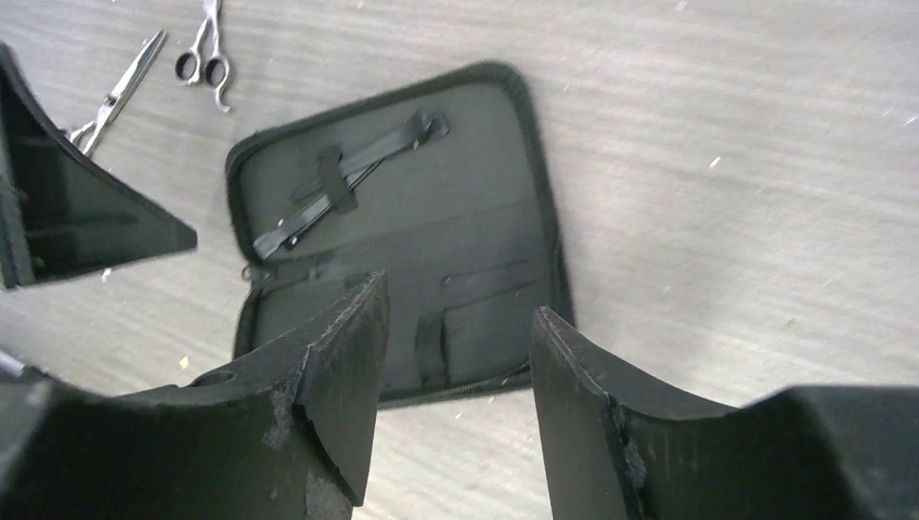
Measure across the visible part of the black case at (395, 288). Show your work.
Real size: about 19.3 cm
Edges: (363, 101), (415, 402)
Apparent size = sqrt((415 - 363)^2 + (402 - 101)^2) = 305 px
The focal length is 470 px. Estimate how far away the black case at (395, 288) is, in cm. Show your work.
Depth = focal length * real size / apparent size = 470 * 19.3 / 305 = 29.7 cm
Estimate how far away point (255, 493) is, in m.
0.062
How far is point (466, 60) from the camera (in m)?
0.295
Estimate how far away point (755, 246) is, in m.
0.242
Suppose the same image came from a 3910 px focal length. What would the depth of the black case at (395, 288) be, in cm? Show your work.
Depth = focal length * real size / apparent size = 3910 * 19.3 / 305 = 247.4 cm
